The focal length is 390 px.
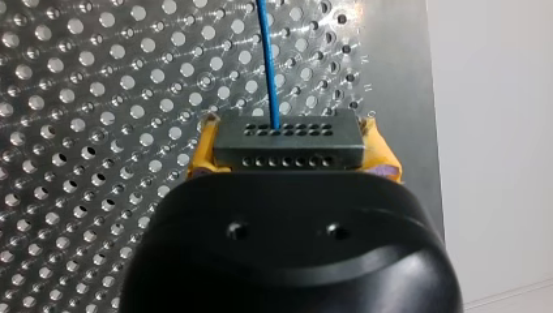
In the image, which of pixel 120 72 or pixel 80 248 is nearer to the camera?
pixel 120 72

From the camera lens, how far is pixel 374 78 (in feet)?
0.939

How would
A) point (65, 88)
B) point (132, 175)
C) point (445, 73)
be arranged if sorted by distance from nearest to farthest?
point (65, 88), point (132, 175), point (445, 73)

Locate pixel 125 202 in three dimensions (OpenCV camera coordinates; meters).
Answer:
(-0.109, 0.031, 0.286)

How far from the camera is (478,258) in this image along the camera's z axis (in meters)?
1.192

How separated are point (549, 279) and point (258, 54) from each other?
1.397m

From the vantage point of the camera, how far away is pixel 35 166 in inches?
10.62

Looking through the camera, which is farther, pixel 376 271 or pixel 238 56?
pixel 238 56

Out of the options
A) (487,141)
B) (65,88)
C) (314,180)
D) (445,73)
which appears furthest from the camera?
(487,141)

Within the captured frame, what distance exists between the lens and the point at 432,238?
0.077 meters

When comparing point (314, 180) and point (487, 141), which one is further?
point (487, 141)

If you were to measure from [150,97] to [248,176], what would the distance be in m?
0.204

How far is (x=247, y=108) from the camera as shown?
27.9 centimetres

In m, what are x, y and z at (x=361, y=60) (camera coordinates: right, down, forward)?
(0.062, -0.072, 0.281)

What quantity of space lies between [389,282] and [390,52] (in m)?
0.245

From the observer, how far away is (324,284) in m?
0.065

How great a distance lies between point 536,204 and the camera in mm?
1167

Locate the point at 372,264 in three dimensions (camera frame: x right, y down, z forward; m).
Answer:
(0.017, 0.018, 0.068)

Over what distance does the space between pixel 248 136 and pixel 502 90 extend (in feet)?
3.692

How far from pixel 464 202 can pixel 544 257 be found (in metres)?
0.371

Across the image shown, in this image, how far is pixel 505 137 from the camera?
1087 millimetres

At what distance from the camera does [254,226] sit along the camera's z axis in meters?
0.075

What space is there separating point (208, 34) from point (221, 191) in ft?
0.661
